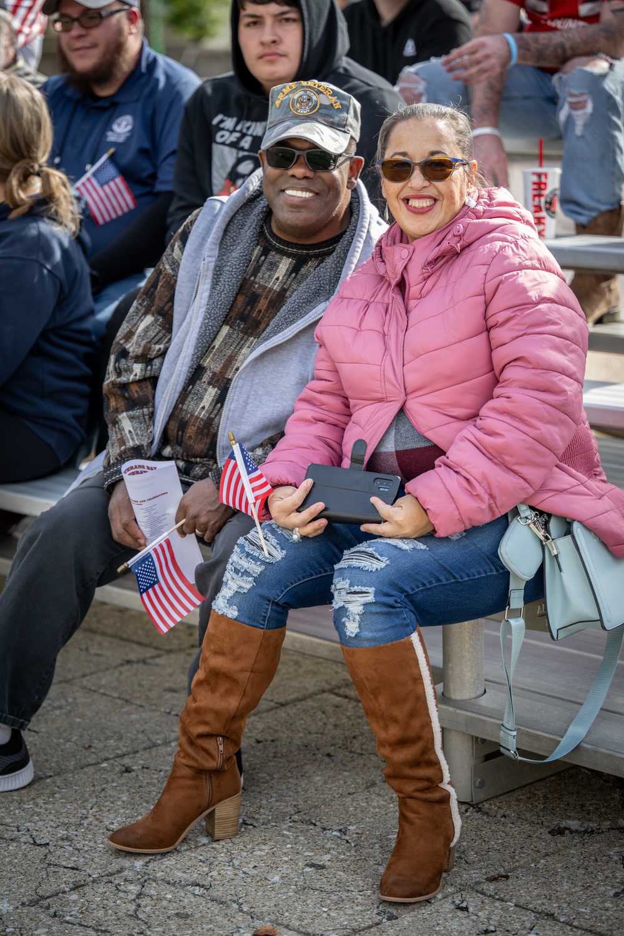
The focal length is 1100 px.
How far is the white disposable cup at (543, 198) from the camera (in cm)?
371.9
